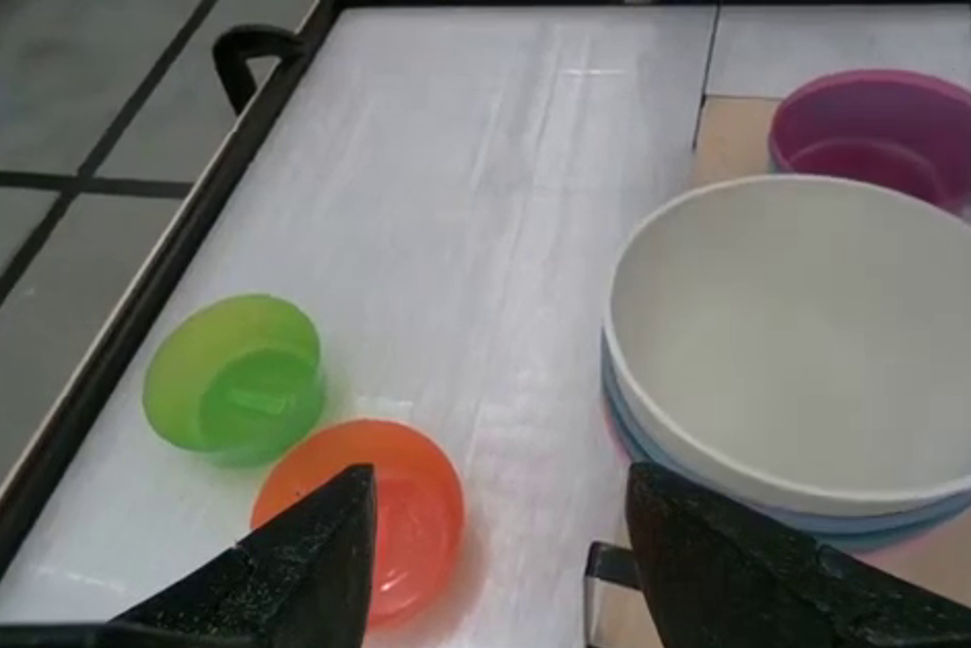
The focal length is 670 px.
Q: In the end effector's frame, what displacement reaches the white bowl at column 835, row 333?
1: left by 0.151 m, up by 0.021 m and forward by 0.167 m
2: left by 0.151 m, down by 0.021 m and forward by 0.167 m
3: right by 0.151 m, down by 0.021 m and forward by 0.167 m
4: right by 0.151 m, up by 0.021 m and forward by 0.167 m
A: 3
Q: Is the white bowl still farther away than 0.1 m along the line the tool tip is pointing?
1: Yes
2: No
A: 1
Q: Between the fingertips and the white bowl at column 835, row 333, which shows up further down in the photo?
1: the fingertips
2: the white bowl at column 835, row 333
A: 1
